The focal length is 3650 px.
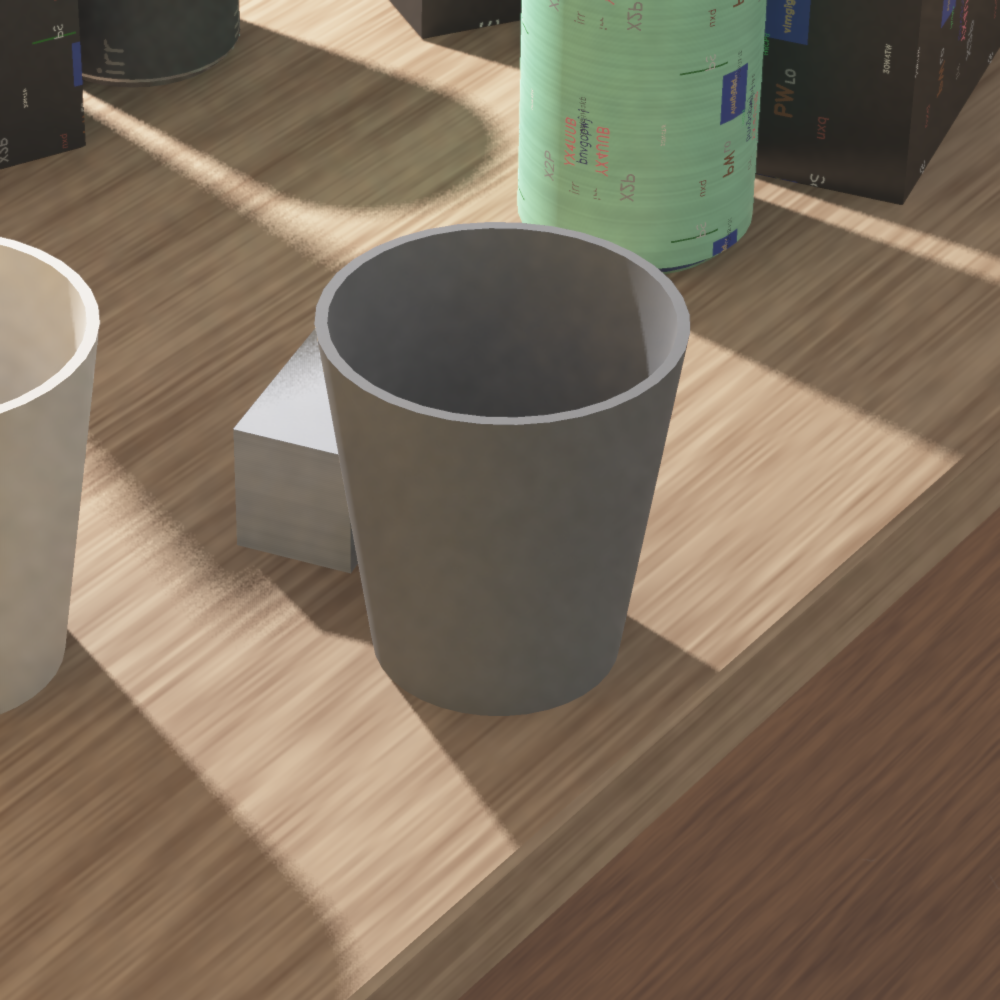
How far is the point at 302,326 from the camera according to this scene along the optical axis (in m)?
1.043

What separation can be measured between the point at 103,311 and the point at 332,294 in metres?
0.186

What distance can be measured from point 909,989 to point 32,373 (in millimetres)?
1228

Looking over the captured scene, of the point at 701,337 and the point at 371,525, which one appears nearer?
the point at 371,525

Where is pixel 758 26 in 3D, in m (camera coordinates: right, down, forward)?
(0.074, -0.135, 1.038)

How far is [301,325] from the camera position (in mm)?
1044

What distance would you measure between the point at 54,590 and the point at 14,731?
36 millimetres

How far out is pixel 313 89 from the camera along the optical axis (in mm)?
1157

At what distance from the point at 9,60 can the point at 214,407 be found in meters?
0.151

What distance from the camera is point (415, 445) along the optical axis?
845 millimetres

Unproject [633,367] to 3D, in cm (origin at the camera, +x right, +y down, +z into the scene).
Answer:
(3.3, -3.3, 90.1)

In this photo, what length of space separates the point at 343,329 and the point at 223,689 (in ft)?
0.315

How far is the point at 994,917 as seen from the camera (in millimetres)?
2091

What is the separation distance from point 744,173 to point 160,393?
18.5 centimetres

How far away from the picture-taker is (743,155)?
3.469 ft

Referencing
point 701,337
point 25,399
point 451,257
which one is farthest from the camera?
point 701,337

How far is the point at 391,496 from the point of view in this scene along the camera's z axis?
2.828ft

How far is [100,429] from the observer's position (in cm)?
99.9

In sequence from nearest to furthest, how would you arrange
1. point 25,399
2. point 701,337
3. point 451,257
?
point 25,399, point 451,257, point 701,337

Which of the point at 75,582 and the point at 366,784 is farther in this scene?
the point at 75,582

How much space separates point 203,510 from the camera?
3.179 ft

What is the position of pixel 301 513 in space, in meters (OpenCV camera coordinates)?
(-0.051, 0.003, 0.942)

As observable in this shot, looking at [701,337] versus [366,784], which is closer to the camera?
[366,784]
